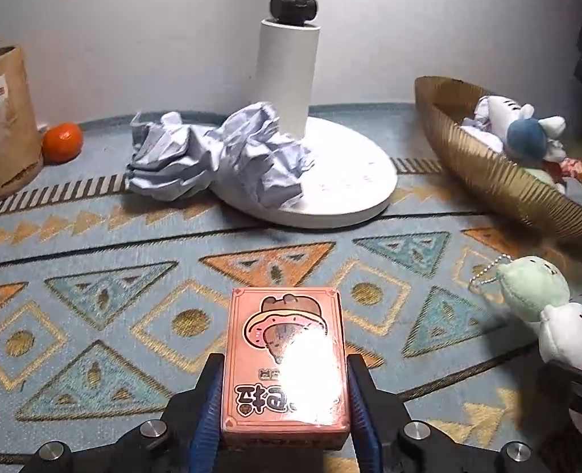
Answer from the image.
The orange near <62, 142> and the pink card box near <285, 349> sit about 27.7 cm from each other.
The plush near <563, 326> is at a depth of 12.6 cm.
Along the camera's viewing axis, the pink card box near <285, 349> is 11.0 cm out.
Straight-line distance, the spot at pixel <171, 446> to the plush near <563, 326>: 17.0 cm.
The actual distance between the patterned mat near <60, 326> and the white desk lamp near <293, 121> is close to 22.6 cm.
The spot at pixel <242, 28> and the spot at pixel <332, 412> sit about 31.7 cm from each other.
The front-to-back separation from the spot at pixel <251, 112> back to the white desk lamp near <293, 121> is 7.9 cm.
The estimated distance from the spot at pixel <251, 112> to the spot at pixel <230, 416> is 16.7 cm.
